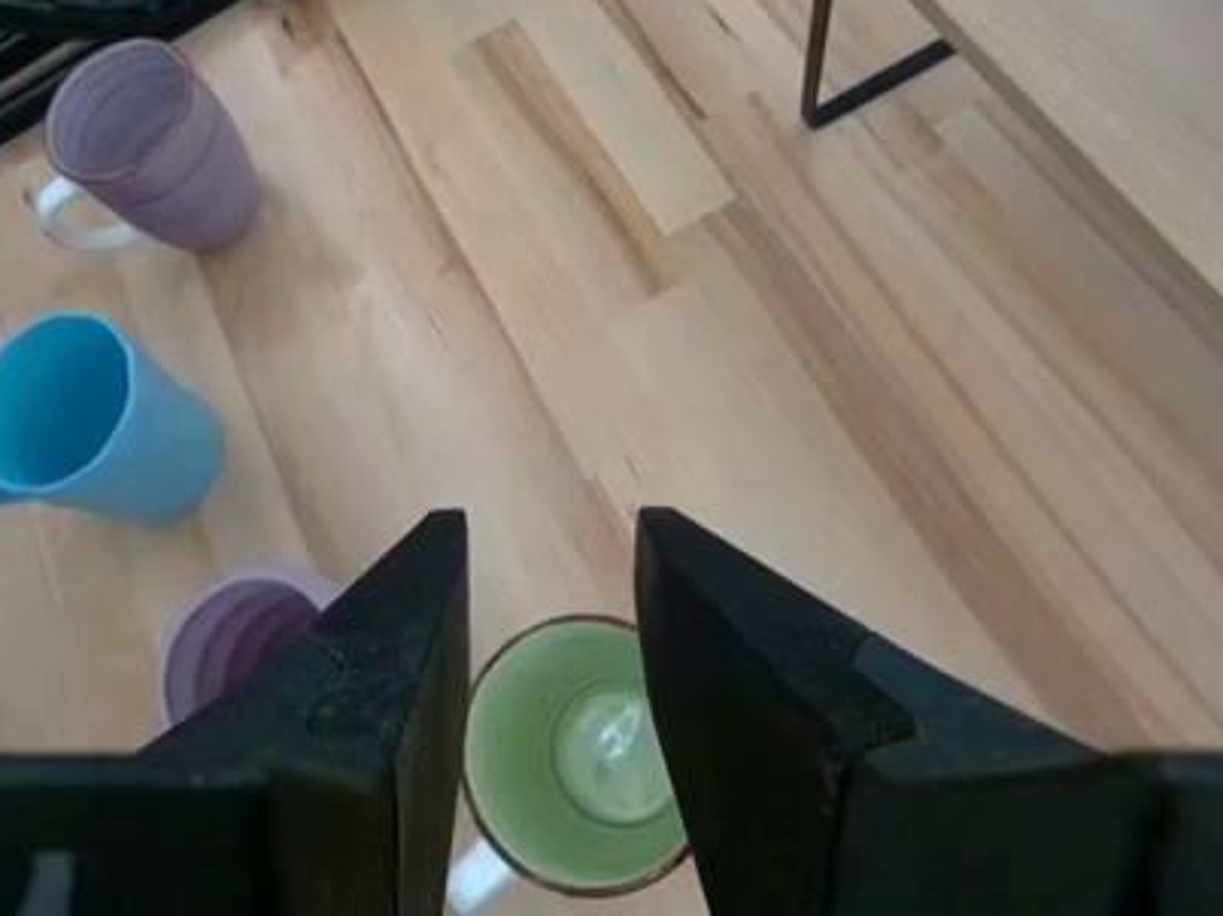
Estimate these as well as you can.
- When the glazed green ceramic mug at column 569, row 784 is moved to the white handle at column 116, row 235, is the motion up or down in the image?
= up
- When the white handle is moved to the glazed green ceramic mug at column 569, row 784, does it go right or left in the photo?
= right
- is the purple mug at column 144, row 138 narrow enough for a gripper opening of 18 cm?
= yes
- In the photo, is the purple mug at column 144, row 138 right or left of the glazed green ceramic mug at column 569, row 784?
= left
